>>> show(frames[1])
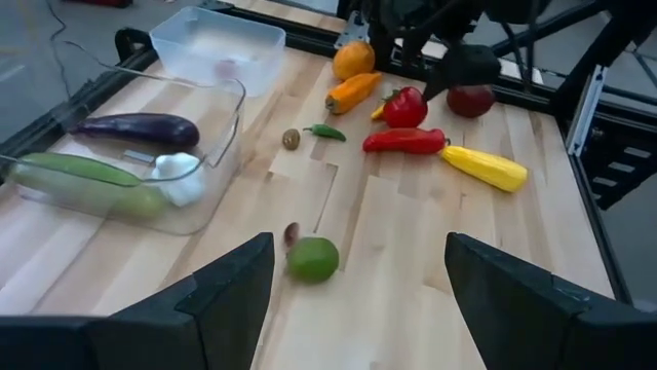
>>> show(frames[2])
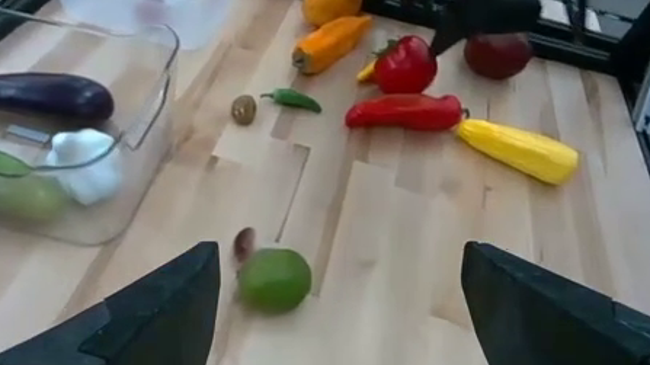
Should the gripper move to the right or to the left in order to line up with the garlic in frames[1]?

left

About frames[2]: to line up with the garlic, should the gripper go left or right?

left

